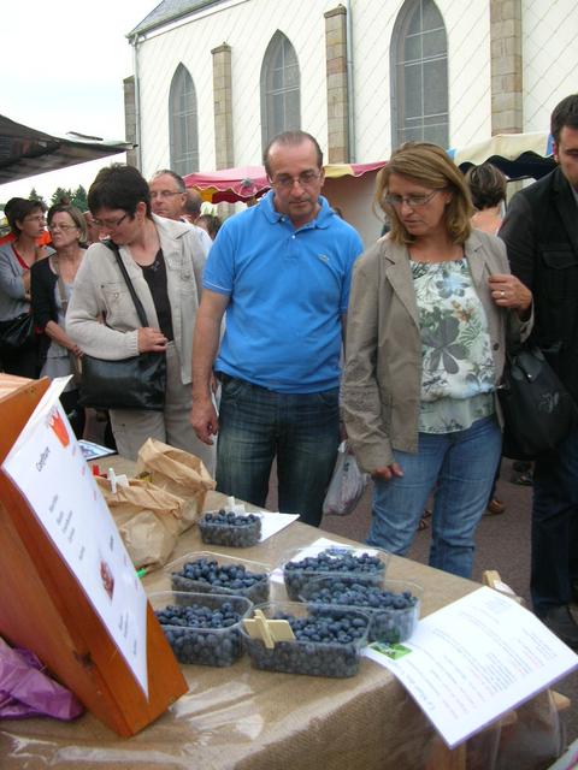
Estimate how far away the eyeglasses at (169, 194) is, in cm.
362.0
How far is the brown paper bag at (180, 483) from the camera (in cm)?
166.5
